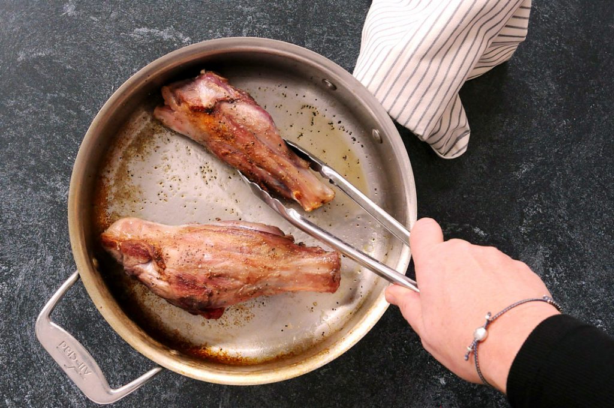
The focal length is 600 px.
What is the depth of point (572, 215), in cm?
62.5
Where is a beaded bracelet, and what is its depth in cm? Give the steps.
Position in the image: (489, 320)
Endpoints: (464, 359), (544, 295)
Size in pixels = √((544 − 464)² + (359 − 295)²) = 102 px
True size ≈ 6.8 cm
Distance from the camera = focal length × true size ÷ size in pixels = 600 × 6.8 ÷ 102 = 40.0 cm
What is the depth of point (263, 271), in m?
0.548
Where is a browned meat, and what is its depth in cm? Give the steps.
Position in the image: (217, 262)
Endpoints: (103, 246), (339, 273)
Size in pixels = √((339 − 103)² + (273 − 246)²) = 238 px
True size ≈ 21.4 cm
Distance from the camera = focal length × true size ÷ size in pixels = 600 × 21.4 ÷ 238 = 53.9 cm
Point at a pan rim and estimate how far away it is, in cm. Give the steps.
Position in the image: (102, 290)
Endpoints: (156, 361), (304, 49)
Size in pixels = √((304 − 156)² + (361 − 49)²) = 345 px
True size ≈ 31.5 cm
Distance from the camera = focal length × true size ÷ size in pixels = 600 × 31.5 ÷ 345 = 54.8 cm
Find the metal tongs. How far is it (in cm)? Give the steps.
Position in the image: (331, 237)
Endpoints: (238, 172), (418, 290)
Size in pixels = √((418 − 238)² + (290 − 172)²) = 215 px
True size ≈ 19.3 cm
Distance from the camera = focal length × true size ÷ size in pixels = 600 × 19.3 ÷ 215 = 53.9 cm
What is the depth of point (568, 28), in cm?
64.0
